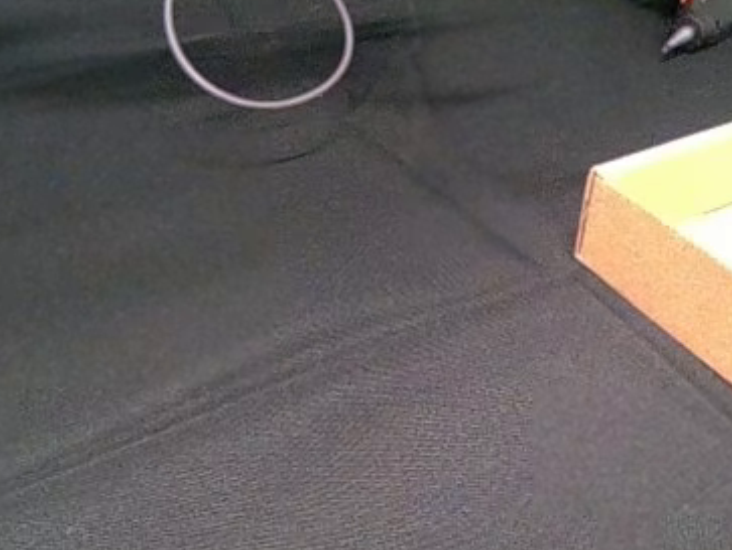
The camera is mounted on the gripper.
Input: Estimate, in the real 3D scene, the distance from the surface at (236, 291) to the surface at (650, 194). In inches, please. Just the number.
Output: 7
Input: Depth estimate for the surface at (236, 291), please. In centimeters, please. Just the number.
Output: 30
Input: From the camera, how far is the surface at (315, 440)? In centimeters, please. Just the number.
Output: 25
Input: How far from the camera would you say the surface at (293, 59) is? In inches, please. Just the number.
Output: 18
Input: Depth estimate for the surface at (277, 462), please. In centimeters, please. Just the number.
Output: 24
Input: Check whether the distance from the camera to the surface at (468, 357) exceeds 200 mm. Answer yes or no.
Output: Yes
